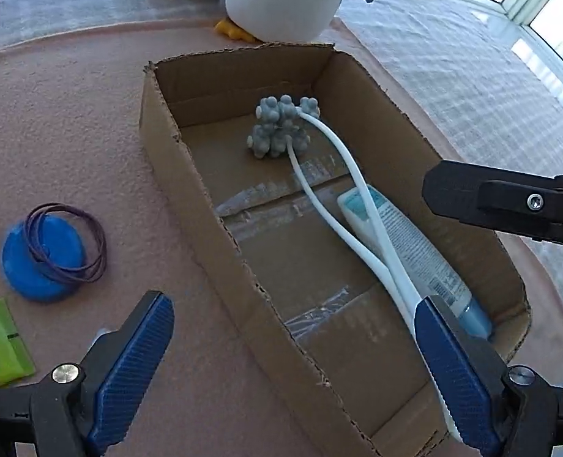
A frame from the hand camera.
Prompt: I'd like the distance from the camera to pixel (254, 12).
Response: Approx. 31.2 cm

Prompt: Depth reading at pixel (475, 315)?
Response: Approx. 23.0 cm

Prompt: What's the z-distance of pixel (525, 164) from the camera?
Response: Approx. 45.5 cm

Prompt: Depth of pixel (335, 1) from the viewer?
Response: Approx. 32.1 cm

